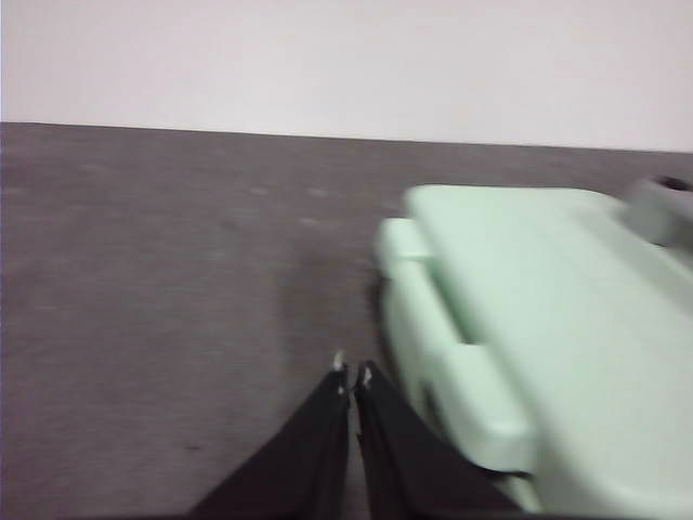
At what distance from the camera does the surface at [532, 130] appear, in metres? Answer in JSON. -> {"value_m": 0.751}
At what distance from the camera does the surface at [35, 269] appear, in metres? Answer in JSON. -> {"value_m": 0.370}
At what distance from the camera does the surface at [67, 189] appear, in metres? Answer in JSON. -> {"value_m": 0.487}
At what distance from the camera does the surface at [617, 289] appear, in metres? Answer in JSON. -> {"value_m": 0.256}
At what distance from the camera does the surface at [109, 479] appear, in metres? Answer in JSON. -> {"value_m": 0.235}
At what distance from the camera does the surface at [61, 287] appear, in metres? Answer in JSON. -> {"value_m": 0.354}
